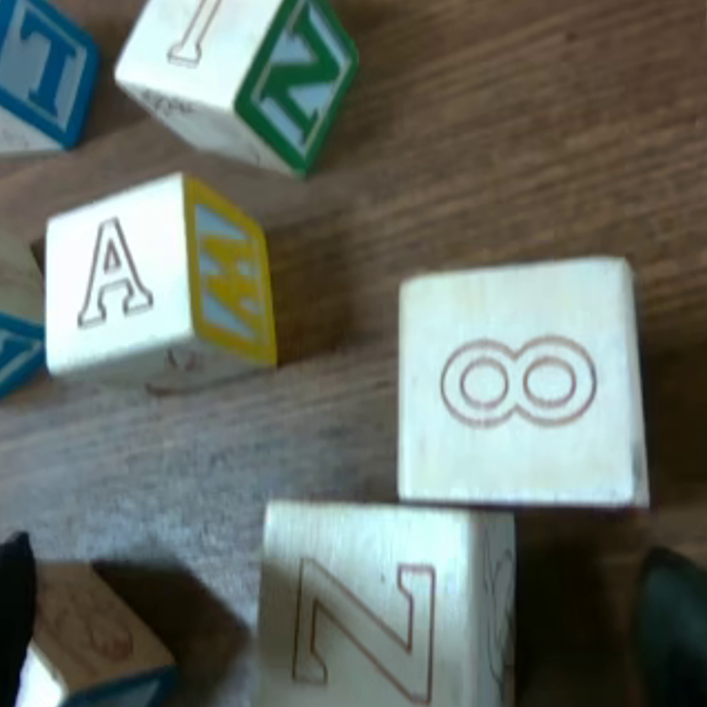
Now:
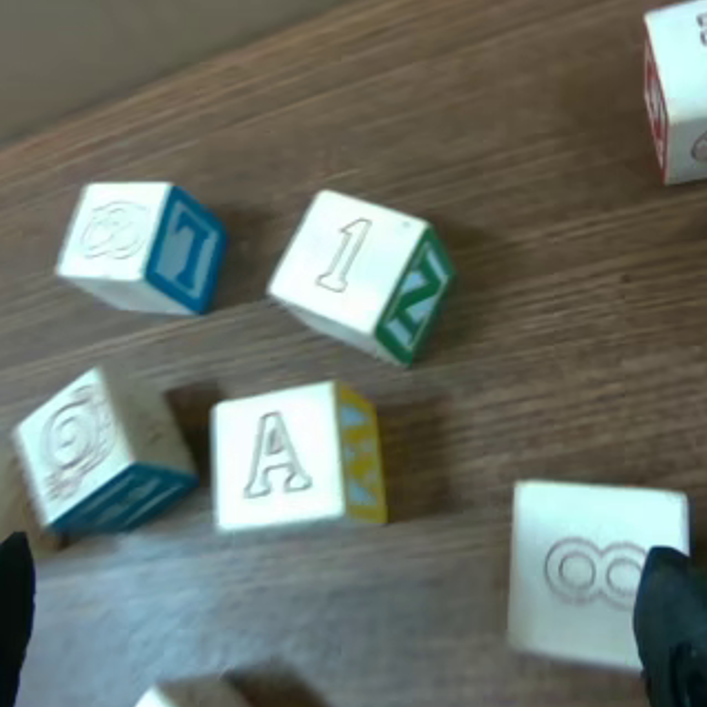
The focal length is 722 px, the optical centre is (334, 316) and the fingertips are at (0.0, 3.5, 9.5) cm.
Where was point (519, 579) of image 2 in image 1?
[409, 404]
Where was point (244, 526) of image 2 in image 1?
[77, 361]
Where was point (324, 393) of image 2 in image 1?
[172, 190]
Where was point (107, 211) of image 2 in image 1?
out of view
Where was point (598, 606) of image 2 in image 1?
[514, 424]
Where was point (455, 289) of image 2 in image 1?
[360, 77]
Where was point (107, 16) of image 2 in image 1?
out of view
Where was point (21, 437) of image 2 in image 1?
out of view
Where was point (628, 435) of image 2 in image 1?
[574, 229]
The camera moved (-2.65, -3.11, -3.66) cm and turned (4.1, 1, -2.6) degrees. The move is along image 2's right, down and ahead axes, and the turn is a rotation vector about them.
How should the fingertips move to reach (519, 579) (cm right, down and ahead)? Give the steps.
Match in image 1: (409, 404)
Lens distortion: small
With the camera's turn undone = (409, 404) rotated by (-4.1, -1, 2.6) degrees = (392, 460)
Shift in x = 392 − 519 = -127 px
Pixels from centre = 392 − 334 = 58 px
Depth = (focal length × move right − pixels from centre × move ahead) ÷ shift = (722 × (-2.65) − 58 × (-3.66)) ÷ (-127) = (-1913.3 − (-212.28)) ÷ (-127) = -1701.02 ÷ (-127) = 13.4 cm
Right of the camera = (x − centre x) × depth ÷ focal length = (519 − 334) × 13.4 ÷ 722 = 3.4 cm
Down from the camera = (y − centre y) × depth ÷ focal length = (579 − 316) × 13.4 ÷ 722 = 4.9 cm
Offset = (right, down, depth) − fingertips = (3.4, 4.9, 13.4) − (0.0, 3.5, 9.5) = (3.4, 1.4, 3.9) cm
If I closed now, would that point be between the fingertips? no
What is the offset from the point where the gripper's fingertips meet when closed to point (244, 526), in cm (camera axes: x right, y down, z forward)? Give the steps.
Match in image 1: (77, 361)
Lens distortion: small
With the camera's turn undone = (77, 361) rotated by (-4.1, -1, 2.6) degrees = (58, 401)
Shift in x = 58 − 244 = -186 px
Pixels from centre = 58 − 334 = -276 px
Depth = (focal length × move right − pixels from centre × move ahead) ÷ shift = (722 × (-2.65) − (-276) × (-3.66)) ÷ (-186) = (-1913.3 − 1010.16) ÷ (-186) = -2923.46 ÷ (-186) = 15.7 cm
Right of the camera = (x − centre x) × depth ÷ focal length = (244 − 334) × 15.7 ÷ 722 = -2.0 cm
Down from the camera = (y − centre y) × depth ÷ focal length = (526 − 316) × 15.7 ÷ 722 = 4.6 cm
Offset = (right, down, depth) − fingertips = (-2.0, 4.6, 15.7) − (0.0, 3.5, 9.5) = (-2.0, 1.1, 6.2) cm
If I closed now, would that point be between the fingertips? no
